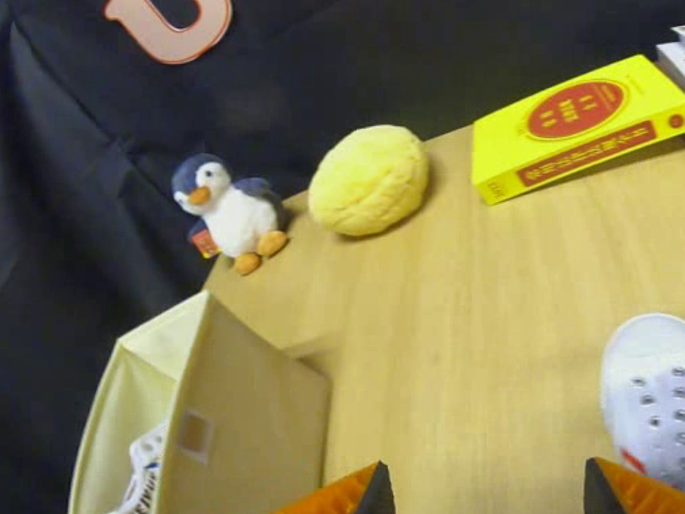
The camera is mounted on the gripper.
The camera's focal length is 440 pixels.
distance the cream fabric storage box located at <235, 434> and the counter located at <547, 326>
1: 662 mm
2: 420 mm
3: 170 mm
4: 267 mm
=> 4
Let me know the depth of the counter located at <547, 326>.
1: 203 mm
2: 886 mm
3: 332 mm
4: 542 mm
=> 3
Would you say the surface at <197, 75> lies more than 400 mm from where the camera is?
1: No
2: Yes
=> 2
how far is it the surface at <144, 121> to the surface at <167, 144>
1: 95 mm
2: 63 mm
=> 1
What's farther from the viewpoint: the cream fabric storage box located at <235, 434> or the surface at <418, 323>?
1: the surface at <418, 323>
2: the cream fabric storage box located at <235, 434>
=> 1
At what distance from the camera does the surface at <497, 415> appear?
1: 46 mm
2: 162 mm
3: 86 mm
4: 305 mm
=> 4
Please report the distance between the lens and the surface at <144, 121>.
1: 1770 mm
2: 975 mm
=> 2
Work out whether the surface at <571, 326> or the surface at <280, 40> is the more distant one.
1: the surface at <280, 40>
2: the surface at <571, 326>
=> 1
